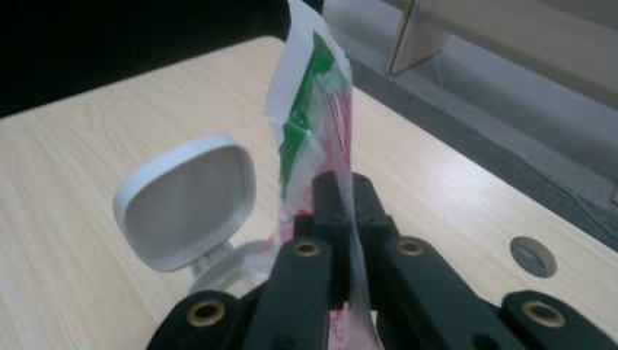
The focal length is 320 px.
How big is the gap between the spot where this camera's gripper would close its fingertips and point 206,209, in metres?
0.10

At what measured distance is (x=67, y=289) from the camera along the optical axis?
0.890 feet

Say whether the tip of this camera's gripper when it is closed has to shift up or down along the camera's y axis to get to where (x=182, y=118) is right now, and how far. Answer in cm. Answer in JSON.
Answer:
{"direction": "up", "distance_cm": 8.2}

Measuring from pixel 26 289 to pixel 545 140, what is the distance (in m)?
1.95

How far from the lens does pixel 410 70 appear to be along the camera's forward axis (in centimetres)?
185.7

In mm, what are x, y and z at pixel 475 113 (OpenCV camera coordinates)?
(881, -325, 1657)

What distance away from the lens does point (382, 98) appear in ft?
5.41

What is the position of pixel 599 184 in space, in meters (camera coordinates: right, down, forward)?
(1.306, 0.043, 1.410)

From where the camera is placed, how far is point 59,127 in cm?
39.2

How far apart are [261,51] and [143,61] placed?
0.35 m

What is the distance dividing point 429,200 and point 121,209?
0.33 metres

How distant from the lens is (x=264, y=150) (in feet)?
1.33

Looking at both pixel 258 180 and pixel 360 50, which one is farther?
pixel 360 50

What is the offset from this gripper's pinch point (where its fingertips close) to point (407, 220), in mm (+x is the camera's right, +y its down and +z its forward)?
(103, 45, 246)

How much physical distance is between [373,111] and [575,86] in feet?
4.24

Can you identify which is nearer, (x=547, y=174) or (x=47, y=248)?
(x=47, y=248)

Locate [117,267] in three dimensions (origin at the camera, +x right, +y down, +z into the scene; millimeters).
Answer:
(-175, 85, 288)

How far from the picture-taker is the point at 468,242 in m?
0.35

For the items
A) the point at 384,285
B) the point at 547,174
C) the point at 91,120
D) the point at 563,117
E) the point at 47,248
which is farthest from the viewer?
the point at 563,117

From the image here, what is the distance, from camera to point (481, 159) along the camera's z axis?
1.43m

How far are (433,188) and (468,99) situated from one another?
157.9cm

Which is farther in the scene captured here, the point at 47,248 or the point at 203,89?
the point at 203,89

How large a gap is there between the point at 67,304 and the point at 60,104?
0.933 feet

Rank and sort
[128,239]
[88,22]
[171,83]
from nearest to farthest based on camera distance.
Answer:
[128,239] → [171,83] → [88,22]

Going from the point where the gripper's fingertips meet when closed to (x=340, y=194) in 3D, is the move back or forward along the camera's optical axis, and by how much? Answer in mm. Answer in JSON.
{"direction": "back", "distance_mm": 19}

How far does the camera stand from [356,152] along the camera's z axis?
0.42 meters

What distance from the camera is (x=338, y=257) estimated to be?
79 millimetres
